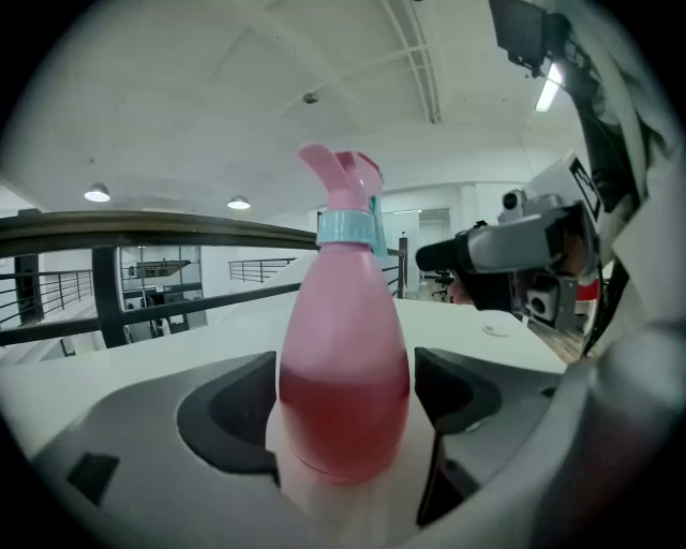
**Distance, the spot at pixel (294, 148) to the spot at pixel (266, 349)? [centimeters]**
361.4 centimeters.

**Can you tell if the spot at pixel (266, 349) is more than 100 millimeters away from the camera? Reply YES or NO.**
YES.

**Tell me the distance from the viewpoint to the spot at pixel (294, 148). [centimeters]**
264.8 centimeters.

